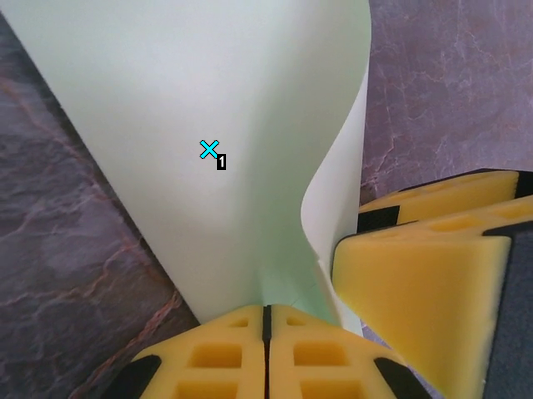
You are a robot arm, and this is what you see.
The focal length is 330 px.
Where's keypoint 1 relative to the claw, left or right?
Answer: left
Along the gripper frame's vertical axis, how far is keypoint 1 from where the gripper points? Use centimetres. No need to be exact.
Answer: up by 5 cm
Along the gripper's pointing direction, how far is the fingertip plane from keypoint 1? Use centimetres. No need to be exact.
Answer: ~1 cm
